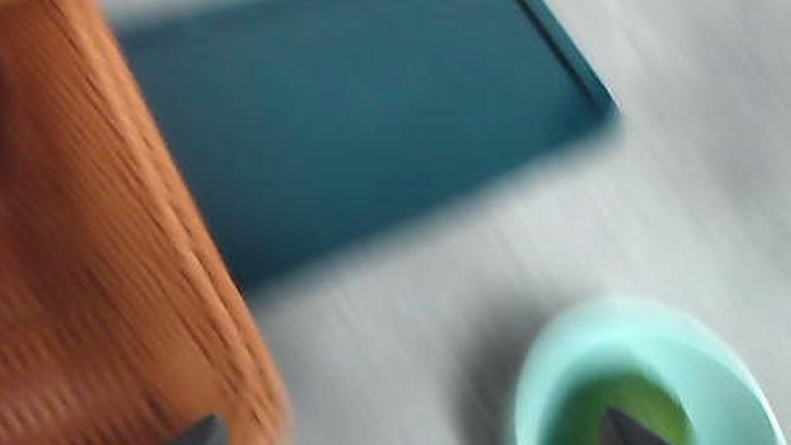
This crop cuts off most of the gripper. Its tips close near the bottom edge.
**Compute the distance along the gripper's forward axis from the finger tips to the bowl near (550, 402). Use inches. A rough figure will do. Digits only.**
8

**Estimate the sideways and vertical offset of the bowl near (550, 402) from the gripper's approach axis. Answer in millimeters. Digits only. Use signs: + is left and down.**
(-57, 113)

